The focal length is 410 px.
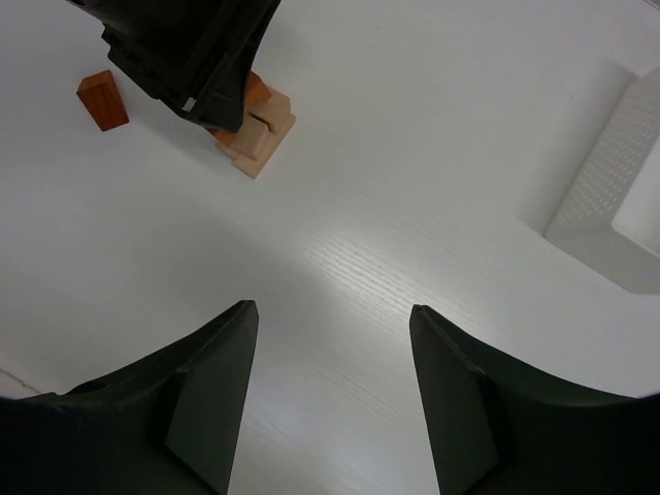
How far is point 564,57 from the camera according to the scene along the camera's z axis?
43.6cm

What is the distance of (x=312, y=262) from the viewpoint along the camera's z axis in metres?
0.41

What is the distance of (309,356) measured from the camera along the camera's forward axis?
0.41 m

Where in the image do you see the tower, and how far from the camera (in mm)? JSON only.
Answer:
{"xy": [260, 132], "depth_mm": 371}

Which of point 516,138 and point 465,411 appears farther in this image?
point 516,138

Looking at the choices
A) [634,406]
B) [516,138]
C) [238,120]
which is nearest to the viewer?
[634,406]

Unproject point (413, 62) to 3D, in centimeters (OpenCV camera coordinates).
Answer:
(8.0, -20.1, 42.7)

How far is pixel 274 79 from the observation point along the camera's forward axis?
0.42 meters

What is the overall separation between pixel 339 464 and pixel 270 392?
0.10 metres

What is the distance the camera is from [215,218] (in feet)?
1.34

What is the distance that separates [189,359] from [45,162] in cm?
42.2

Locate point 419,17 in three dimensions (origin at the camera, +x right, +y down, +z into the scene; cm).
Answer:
(8.7, -25.2, 42.9)

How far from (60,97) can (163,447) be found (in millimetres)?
461

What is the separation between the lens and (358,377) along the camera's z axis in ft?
1.34

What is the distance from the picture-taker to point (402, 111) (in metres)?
0.42

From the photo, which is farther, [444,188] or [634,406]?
[444,188]

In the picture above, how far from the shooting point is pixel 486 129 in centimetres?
42.8

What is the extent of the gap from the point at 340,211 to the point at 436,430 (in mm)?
317
